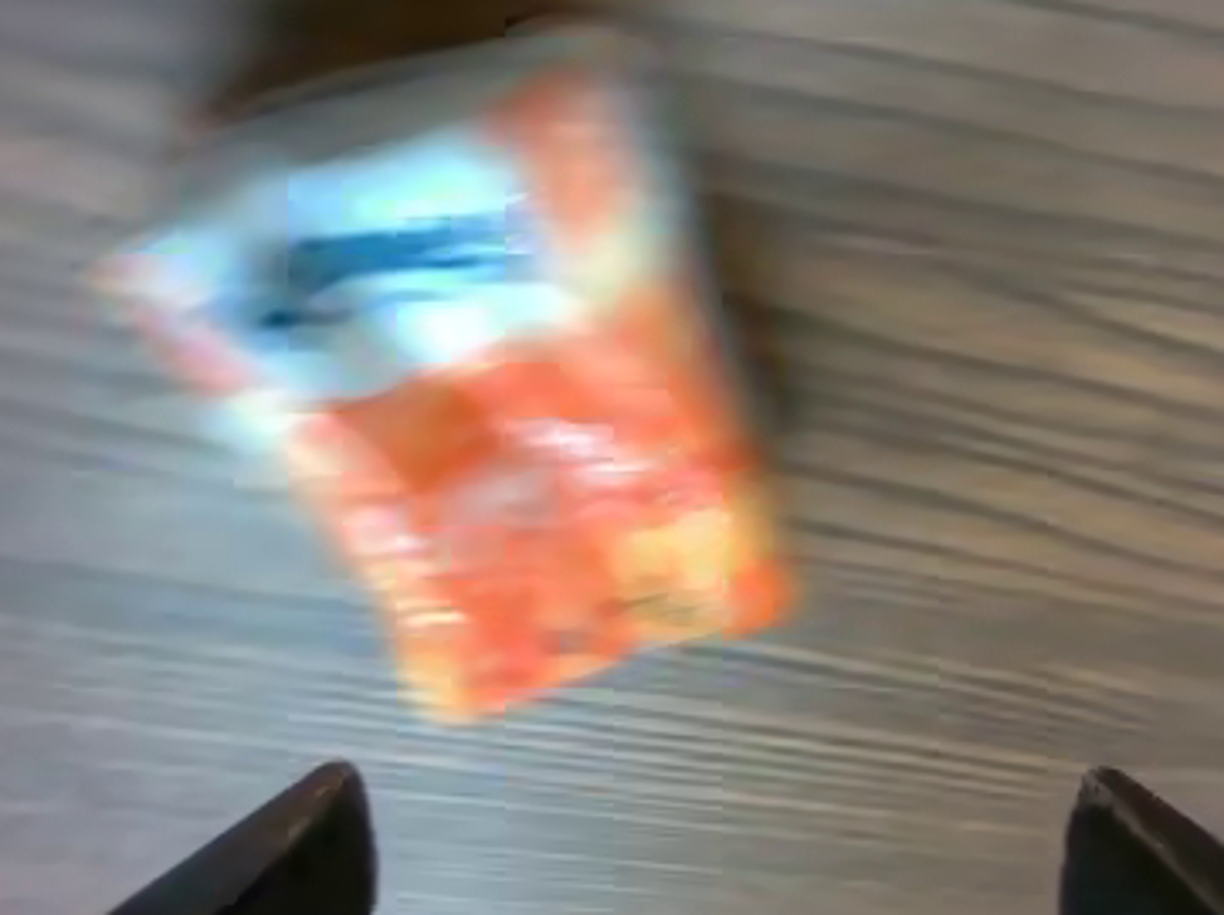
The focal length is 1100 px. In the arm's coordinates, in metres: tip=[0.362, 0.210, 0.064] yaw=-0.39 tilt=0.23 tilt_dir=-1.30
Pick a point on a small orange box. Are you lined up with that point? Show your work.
Small orange box: at (489, 381)
Going straight down, the gripper lands at: (667, 544)
Gap right in the picture ≈ -0.017 m
Gap up in the picture ≈ 0.022 m
Picture right, in the arm's axes = (cos(yaw), sin(yaw)) = (cos(-0.39), sin(-0.39)) = (0.925, -0.380)
Picture up, in the arm's axes = (-sin(yaw), cos(yaw)) = (0.380, 0.925)
Move = gap right × picture right + gap up × picture up = -0.017 × (0.925, -0.380) + 0.022 × (0.380, 0.925) = (-0.007, 0.027) m
New position = tip + move = (0.362, 0.210) + (-0.007, 0.027) = (0.355, 0.237) m
Length of the move = √((-0.007)² + 0.027²) = 0.028 m
Lined up (within 0.02 m)? 0.028 ≥ 0.02, so no
